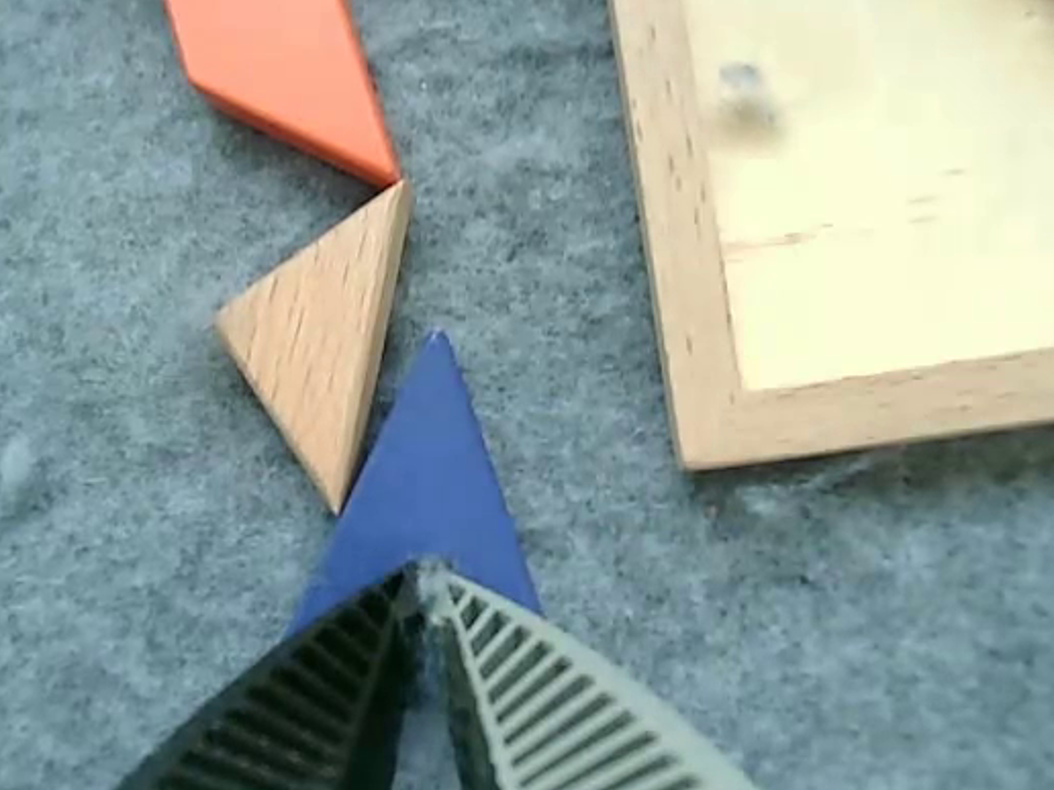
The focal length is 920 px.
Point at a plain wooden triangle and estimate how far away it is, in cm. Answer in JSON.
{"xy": [303, 331], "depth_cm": 13.1}
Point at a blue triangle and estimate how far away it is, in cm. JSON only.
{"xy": [425, 499], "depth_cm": 12.9}
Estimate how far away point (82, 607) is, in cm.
14.3
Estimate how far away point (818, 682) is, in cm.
12.8
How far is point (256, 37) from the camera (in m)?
0.135
